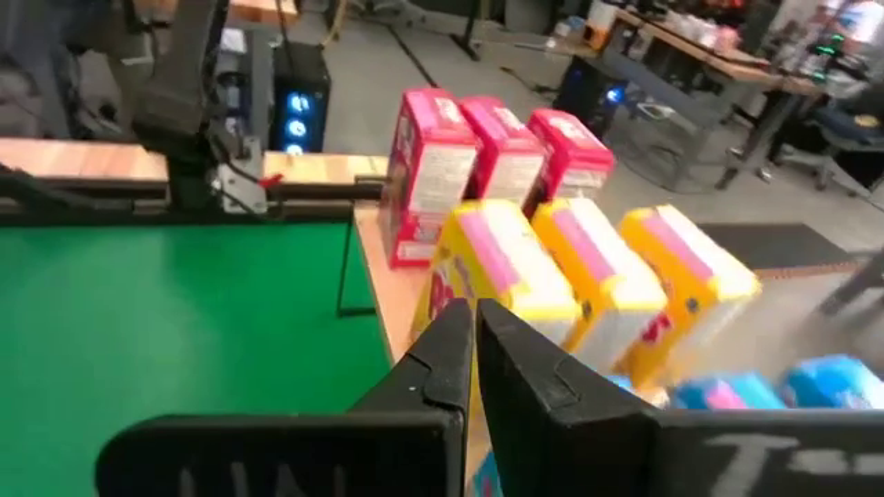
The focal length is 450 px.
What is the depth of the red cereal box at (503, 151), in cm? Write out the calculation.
True size: about 4.7 cm
Opposite edges: (478, 153), (544, 148)
Apparent size = sqrt((544 - 478)^2 + (153 - 148)^2) = 66 px
Distance = focal length * true size / apparent size = 450 * 4.7 / 66 = 32.0 cm
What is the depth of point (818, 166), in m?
3.67
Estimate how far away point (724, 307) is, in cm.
24.6
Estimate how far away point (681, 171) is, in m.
2.91
